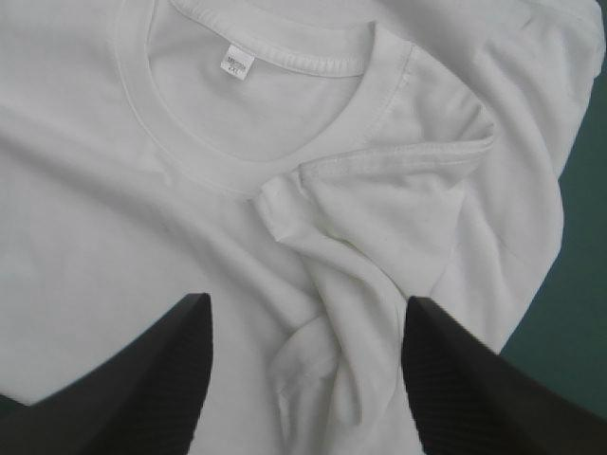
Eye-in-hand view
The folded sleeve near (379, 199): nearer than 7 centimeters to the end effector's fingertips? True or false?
false

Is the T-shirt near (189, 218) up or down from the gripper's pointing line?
down

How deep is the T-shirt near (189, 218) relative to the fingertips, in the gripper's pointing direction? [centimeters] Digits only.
16.2

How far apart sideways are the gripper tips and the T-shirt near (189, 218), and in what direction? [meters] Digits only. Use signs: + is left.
0.071

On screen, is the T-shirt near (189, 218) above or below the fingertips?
above

